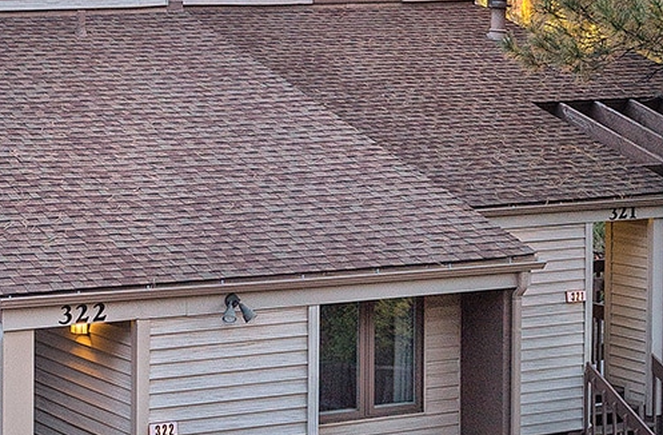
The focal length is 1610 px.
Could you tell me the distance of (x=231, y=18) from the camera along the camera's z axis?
750 inches

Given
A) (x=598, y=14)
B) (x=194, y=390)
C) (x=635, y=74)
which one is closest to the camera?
(x=194, y=390)

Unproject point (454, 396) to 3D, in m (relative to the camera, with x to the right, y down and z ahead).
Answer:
(1.05, 1.54, 14.00)

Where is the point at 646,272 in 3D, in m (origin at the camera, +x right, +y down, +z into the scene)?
(3.31, 0.58, 17.38)

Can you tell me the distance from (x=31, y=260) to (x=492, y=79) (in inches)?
332

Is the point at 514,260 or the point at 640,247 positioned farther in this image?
the point at 640,247

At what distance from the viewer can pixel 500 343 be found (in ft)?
44.8

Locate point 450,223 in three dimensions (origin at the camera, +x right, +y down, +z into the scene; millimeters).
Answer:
(998, 50, 13764)

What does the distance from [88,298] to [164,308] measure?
0.67 meters

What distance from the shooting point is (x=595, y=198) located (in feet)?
53.4

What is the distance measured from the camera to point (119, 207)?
12.8 m

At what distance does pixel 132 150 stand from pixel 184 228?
1730mm

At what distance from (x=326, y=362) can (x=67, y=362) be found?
216cm

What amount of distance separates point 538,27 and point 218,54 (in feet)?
11.3

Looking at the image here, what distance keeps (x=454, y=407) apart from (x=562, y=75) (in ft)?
21.0

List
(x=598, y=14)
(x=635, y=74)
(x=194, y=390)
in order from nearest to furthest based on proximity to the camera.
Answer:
1. (x=194, y=390)
2. (x=598, y=14)
3. (x=635, y=74)

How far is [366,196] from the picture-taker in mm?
13995

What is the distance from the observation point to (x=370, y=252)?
12882 millimetres

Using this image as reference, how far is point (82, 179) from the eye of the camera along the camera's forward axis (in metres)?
13.3

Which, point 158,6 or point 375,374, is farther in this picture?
point 158,6

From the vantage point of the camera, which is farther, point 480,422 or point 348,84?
point 348,84

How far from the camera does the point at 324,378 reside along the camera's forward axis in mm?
13402

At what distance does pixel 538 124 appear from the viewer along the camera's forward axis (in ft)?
58.3
